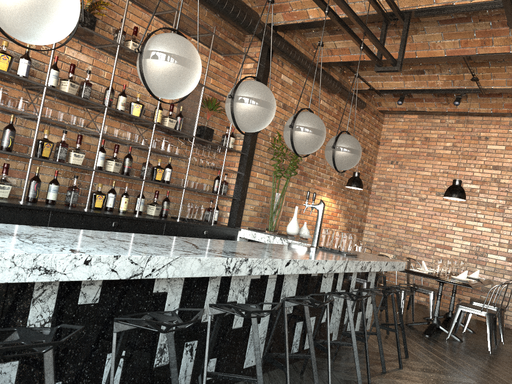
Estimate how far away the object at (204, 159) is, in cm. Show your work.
Edges: (205, 149), (201, 167)
Physical size: about 21.5 cm
Apparent size = sqrt((205 - 201)^2 + (167 - 149)^2) = 18 px
Focal length: about 440 px
Distance = focal length * physical size / apparent size = 440 * 21.5 / 18 = 525.6 cm
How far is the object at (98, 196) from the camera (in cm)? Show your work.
Edges: (101, 183), (95, 209)
Physical size: about 25.2 cm
Apparent size = sqrt((101 - 95)^2 + (209 - 183)^2) = 27 px
Distance = focal length * physical size / apparent size = 440 * 25.2 / 27 = 410.7 cm
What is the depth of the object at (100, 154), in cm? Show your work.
Edges: (103, 138), (99, 170)
Physical size: about 29.3 cm
Apparent size = sqrt((103 - 99)^2 + (170 - 138)^2) = 32 px
Distance = focal length * physical size / apparent size = 440 * 29.3 / 32 = 402.9 cm
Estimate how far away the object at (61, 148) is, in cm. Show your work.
Edges: (64, 129), (59, 161)
Physical size: about 28.3 cm
Apparent size = sqrt((64 - 59)^2 + (161 - 129)^2) = 32 px
Distance = focal length * physical size / apparent size = 440 * 28.3 / 32 = 389.1 cm
